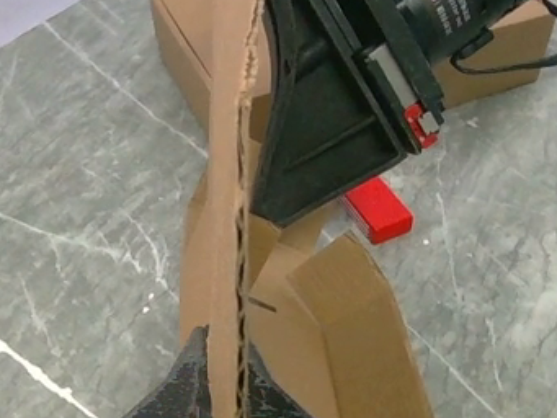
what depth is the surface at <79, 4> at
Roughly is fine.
26 inches or so.
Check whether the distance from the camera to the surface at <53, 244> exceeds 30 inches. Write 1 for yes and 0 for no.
0
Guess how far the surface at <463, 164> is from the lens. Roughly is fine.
Close to 18 inches.
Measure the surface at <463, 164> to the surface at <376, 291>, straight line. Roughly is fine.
I'd say 6 inches.
